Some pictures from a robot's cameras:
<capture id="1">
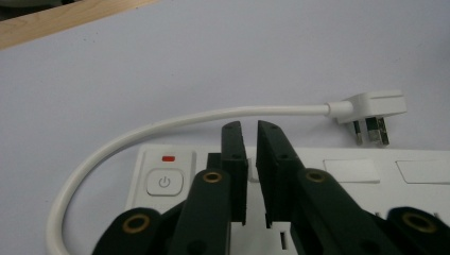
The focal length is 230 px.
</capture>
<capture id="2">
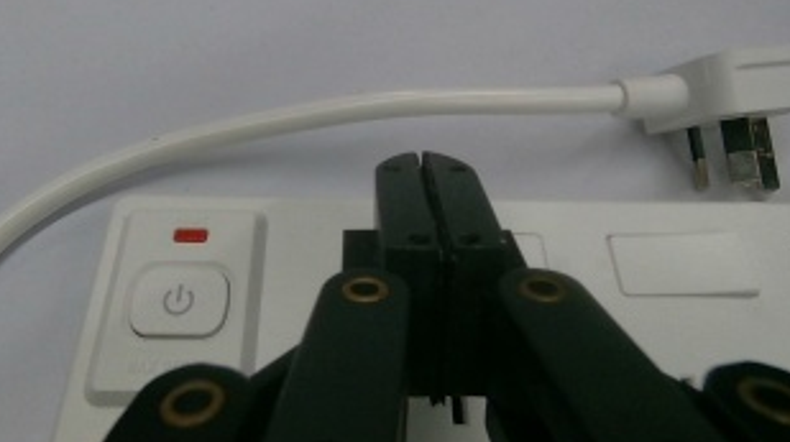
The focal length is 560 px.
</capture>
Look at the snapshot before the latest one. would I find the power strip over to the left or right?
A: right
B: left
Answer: A: right
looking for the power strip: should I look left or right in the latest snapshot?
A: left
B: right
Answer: B: right
